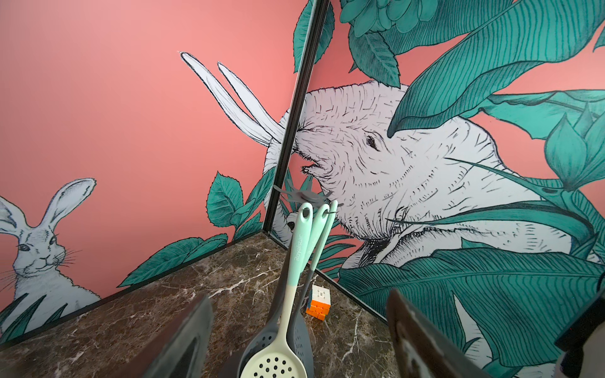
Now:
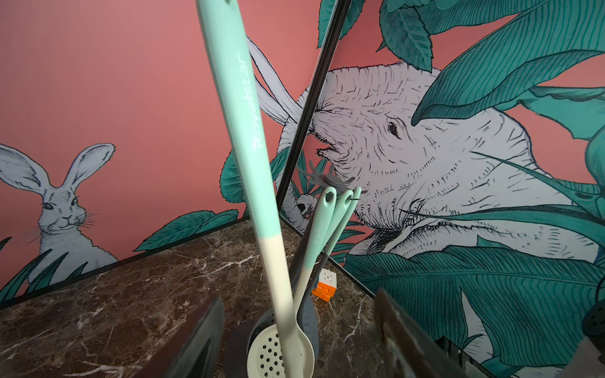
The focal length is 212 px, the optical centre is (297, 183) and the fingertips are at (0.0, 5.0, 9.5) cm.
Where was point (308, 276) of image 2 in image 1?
[294, 292]
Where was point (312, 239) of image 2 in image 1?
[293, 256]
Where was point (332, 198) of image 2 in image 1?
[309, 214]
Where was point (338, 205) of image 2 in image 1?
[316, 219]
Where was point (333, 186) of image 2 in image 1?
[309, 202]
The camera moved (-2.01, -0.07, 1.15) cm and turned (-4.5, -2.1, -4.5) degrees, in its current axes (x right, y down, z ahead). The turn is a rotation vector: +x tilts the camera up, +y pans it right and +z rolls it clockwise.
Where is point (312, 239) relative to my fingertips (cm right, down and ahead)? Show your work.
Same point in image 1: (293, 256)
Lens distortion: small
With the camera's turn undone = (293, 256) rotated by (4.5, 2.1, 4.5) degrees = (296, 238)
Parallax in x = 296 - 312 = -16 px
Pixels from centre = 296 - 297 = -1 px
Depth = (focal length * move right - pixels from centre * move ahead) / parallax = (212 * (-2.01) - (-1) * 1.15) / (-16) = (-426.12 - (-1.15)) / (-16) = -424.97 / (-16) = 26.6 cm
Right of the camera ≈ 1.9 cm
Down from the camera ≈ 6.6 cm
Offset = (right, down, depth) - fingertips = (1.9, 6.6, 26.6) - (0.0, 5.0, 9.5) = (1.9, 1.6, 17.1) cm
Between the fingers? no
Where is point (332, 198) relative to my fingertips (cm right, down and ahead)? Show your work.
Same point in image 1: (309, 214)
Lens distortion: small
With the camera's turn undone = (309, 214) rotated by (4.5, 2.1, 4.5) degrees = (315, 198)
Parallax in x = 315 - 332 = -17 px
Pixels from centre = 315 - 297 = 18 px
Depth = (focal length * move right - pixels from centre * move ahead) / parallax = (212 * (-2.01) - 18 * 1.15) / (-17) = (-426.12 - 20.7) / (-17) = -446.82 / (-17) = 26.3 cm
Right of the camera = (x - centre x) * depth / focal length = (332 - 297) * 26.3 / 212 = 4.3 cm
Down from the camera = (y - centre y) * depth / focal length = (198 - 183) * 26.3 / 212 = 1.9 cm
Offset = (right, down, depth) - fingertips = (4.3, 1.9, 26.3) - (0.0, 5.0, 9.5) = (4.3, -3.1, 16.8) cm
Between the fingers? no
